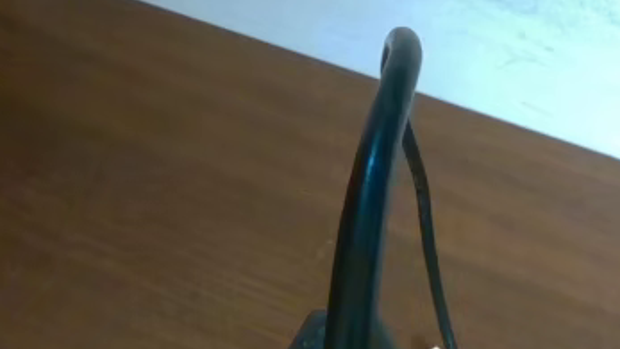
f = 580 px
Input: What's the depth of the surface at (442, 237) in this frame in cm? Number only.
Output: 43.9
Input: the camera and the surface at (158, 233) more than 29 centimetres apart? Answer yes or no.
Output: Yes
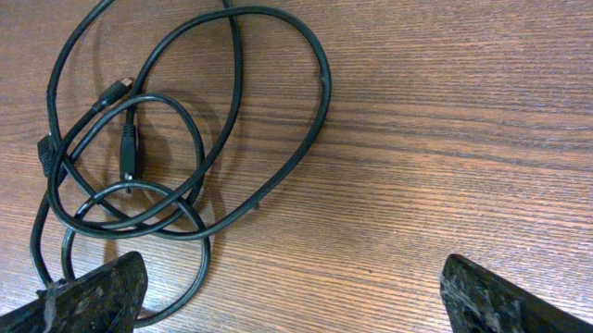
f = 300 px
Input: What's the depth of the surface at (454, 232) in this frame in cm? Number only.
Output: 15.8
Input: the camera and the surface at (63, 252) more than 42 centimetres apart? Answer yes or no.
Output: No
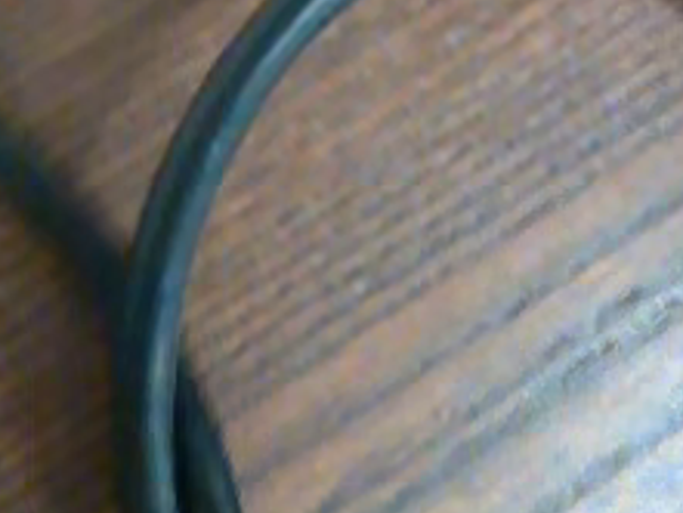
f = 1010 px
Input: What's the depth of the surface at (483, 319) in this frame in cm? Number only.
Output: 11.0
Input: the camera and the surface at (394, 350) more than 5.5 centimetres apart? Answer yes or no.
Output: Yes
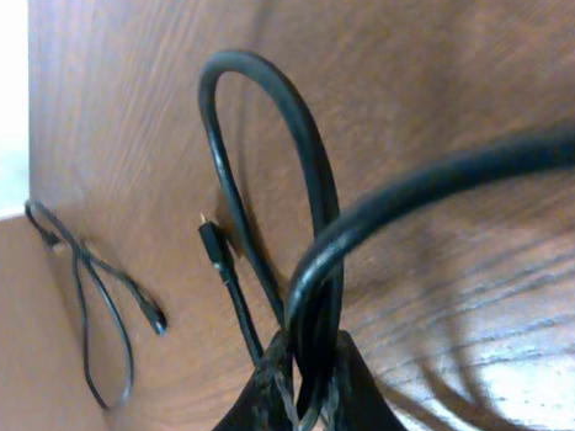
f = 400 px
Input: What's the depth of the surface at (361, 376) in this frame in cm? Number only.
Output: 7.0
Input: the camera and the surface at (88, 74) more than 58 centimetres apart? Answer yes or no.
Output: No
